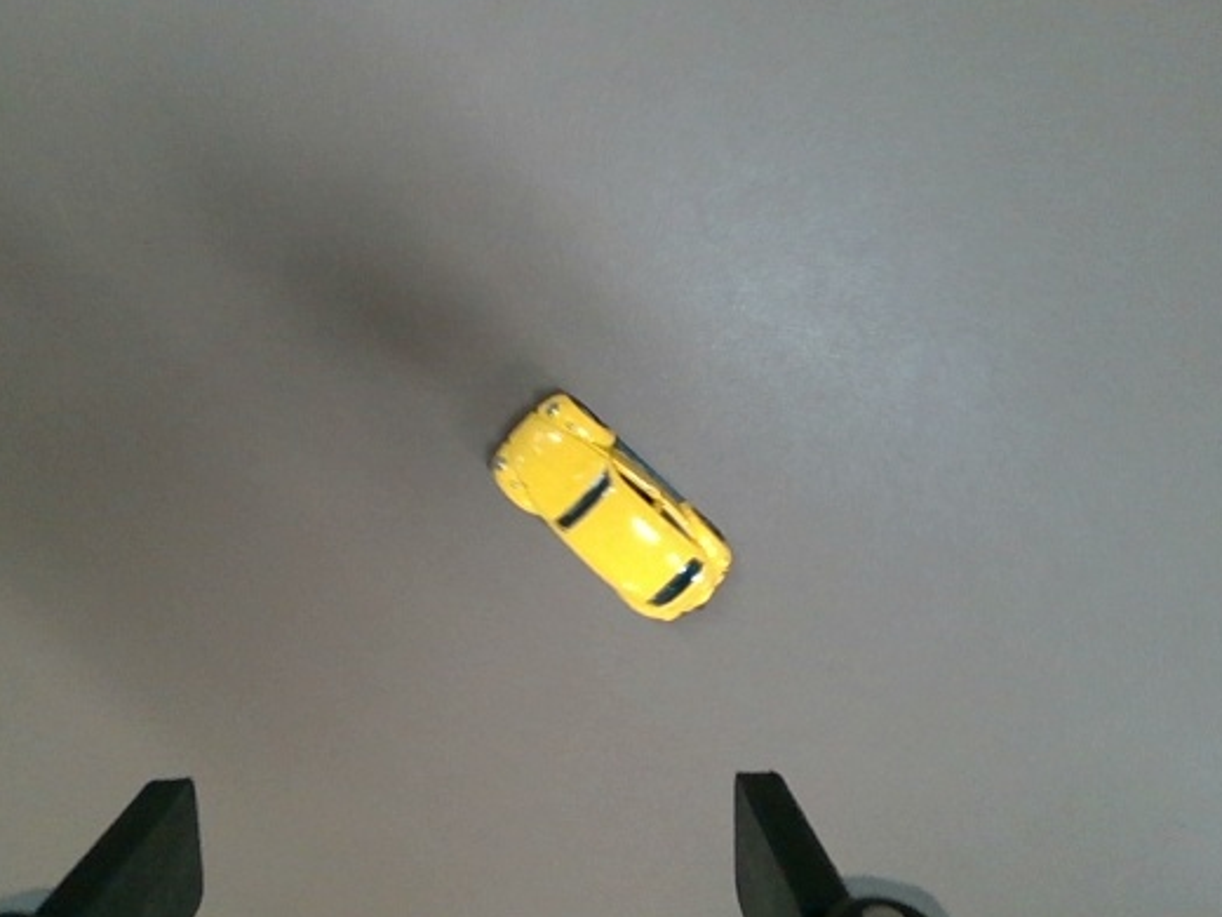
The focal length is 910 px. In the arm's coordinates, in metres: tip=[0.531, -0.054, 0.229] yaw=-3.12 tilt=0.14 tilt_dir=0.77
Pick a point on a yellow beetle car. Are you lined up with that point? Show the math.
Yellow beetle car: at (562, 464)
Going straight down, the gripper lands at: (550, 499)
Offset right in the picture ~ 0.005 m
Offset up in the picture ~ 0.013 m
Picture right, in the arm's axes = (cos(yaw), sin(yaw)) = (cos(-3.12), sin(-3.12)) = (-1.000, -0.022)
Picture up, in the arm's axes = (-sin(yaw), cos(yaw)) = (0.022, -1.000)
Move = offset right * picture right + offset up * picture up = 0.005 * (-1.000, -0.022) + 0.013 * (0.022, -1.000) = (-0.005, -0.013) m
Target = tip + move = (0.531, -0.054) + (-0.005, -0.013) = (0.526, -0.067) m
Distance to move = sqrt((-0.005)**2 + (-0.013)**2) = 0.014 m
Lined up (within 0.02 m)? 0.014 < 0.02, so yes
